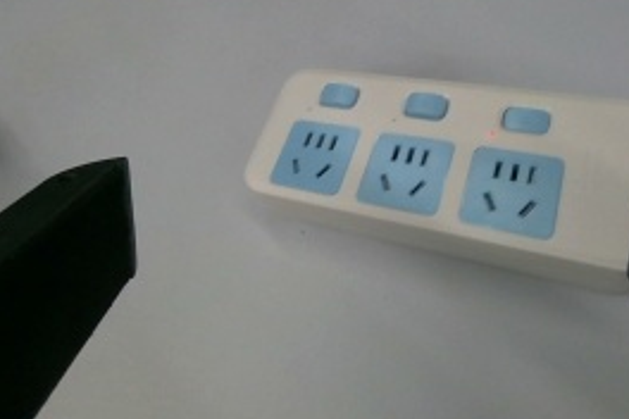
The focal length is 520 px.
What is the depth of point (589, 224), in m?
0.180
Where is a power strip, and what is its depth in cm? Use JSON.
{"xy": [487, 174], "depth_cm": 20.1}
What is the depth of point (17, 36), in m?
0.414
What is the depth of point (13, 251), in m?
0.062
